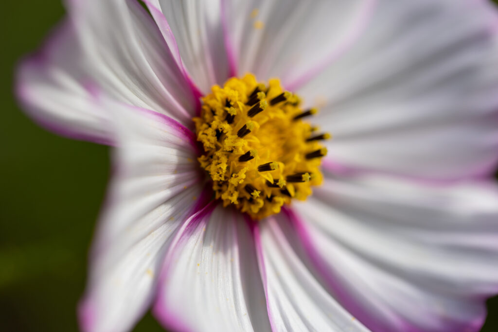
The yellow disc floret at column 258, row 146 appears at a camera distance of 88 millimeters.
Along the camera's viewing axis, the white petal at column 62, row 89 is 78 millimeters out.
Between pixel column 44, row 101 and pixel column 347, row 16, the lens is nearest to pixel column 44, row 101.
